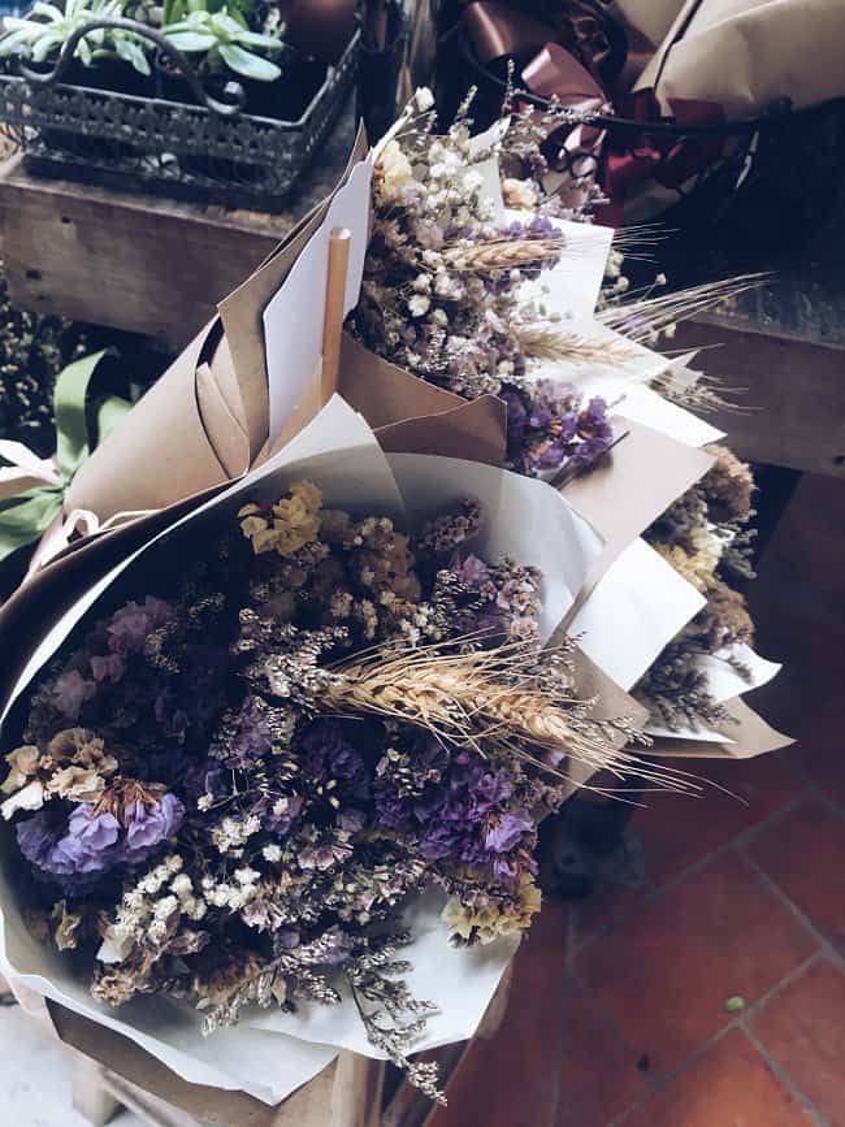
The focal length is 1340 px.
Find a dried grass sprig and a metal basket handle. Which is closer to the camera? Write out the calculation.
Dried grass sprig: at (489, 705), depth ≈ 69.1 cm
Metal basket handle: at (160, 44), depth ≈ 87.9 cm
Comparison: 69.1 < 87.9
Closer: dried grass sprig
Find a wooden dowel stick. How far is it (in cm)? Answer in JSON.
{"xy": [334, 312], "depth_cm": 71.7}
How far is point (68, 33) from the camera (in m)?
0.98
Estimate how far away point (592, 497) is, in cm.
85.3
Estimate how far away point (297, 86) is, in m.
1.02
